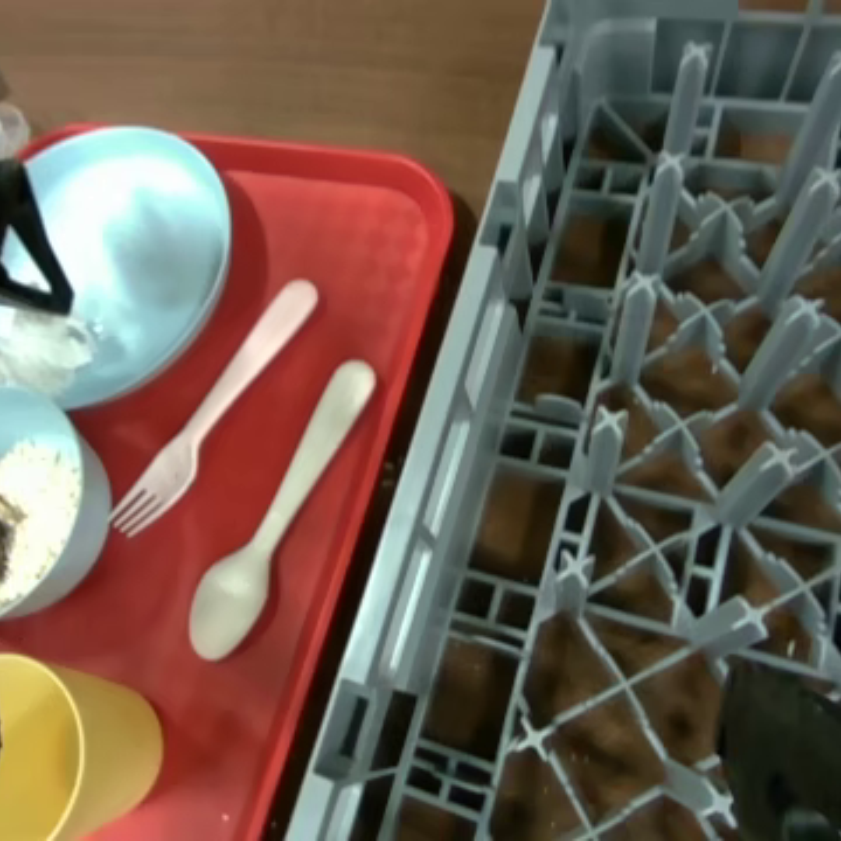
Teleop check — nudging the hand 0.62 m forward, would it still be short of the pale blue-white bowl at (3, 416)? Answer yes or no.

no

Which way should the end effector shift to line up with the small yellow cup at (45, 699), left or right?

left

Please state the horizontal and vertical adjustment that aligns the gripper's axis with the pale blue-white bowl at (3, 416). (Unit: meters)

0.183 m left, 0.088 m down

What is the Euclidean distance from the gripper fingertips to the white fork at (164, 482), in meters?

roughly 0.299 m

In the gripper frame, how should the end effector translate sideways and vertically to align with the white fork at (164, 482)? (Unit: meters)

0.098 m left, 0.115 m down

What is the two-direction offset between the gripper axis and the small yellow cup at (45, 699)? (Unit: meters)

0.126 m left, 0.157 m down

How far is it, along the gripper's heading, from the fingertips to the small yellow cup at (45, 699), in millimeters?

roughly 156 mm

